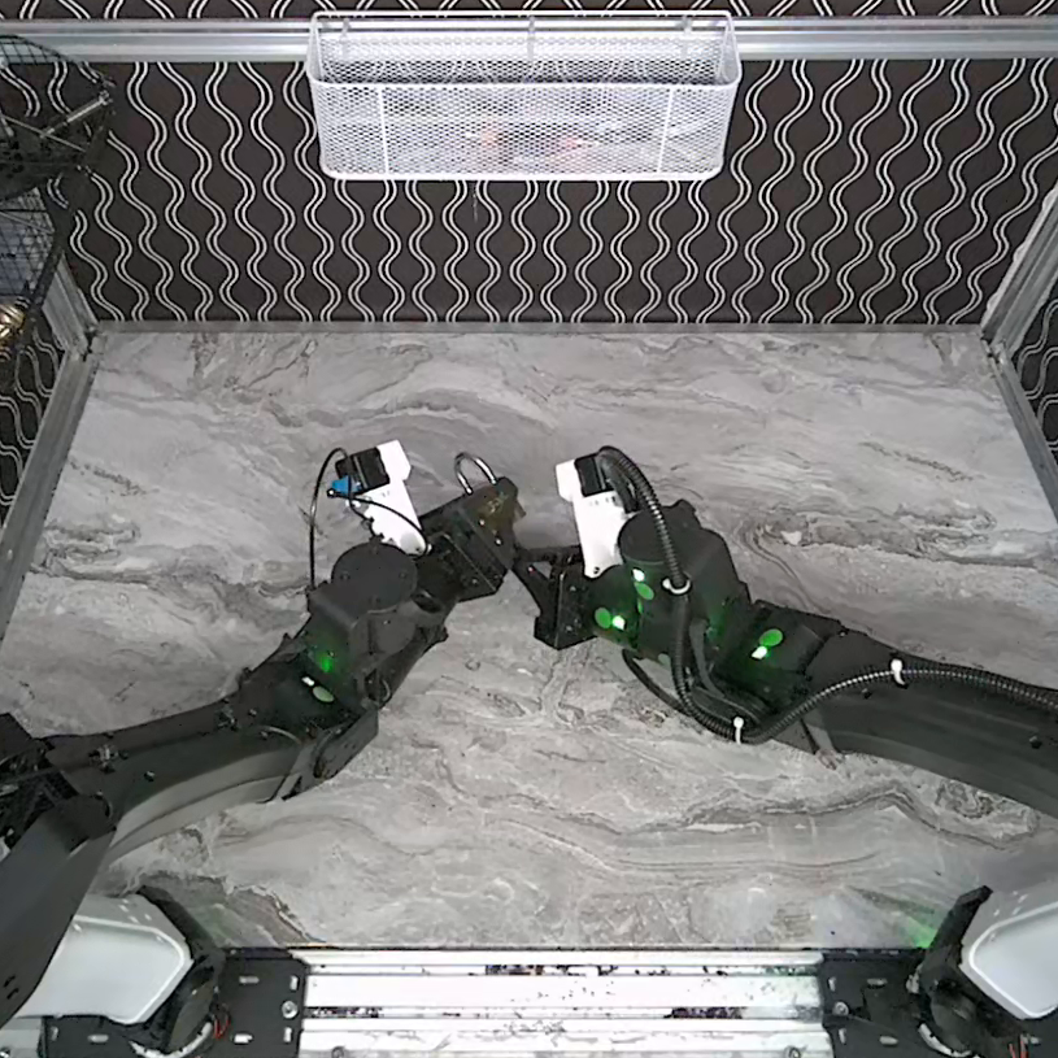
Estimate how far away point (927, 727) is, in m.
0.531
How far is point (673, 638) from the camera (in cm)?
62.9
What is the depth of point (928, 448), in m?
1.115
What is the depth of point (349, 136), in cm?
90.4
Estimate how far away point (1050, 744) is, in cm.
48.5
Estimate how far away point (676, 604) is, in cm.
61.5
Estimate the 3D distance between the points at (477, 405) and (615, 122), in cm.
36.3
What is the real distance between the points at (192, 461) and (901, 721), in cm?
81.2
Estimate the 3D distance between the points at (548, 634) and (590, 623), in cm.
3.2
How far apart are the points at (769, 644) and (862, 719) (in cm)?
8.2
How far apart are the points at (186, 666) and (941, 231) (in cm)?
98.2
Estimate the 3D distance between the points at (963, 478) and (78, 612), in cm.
96.6
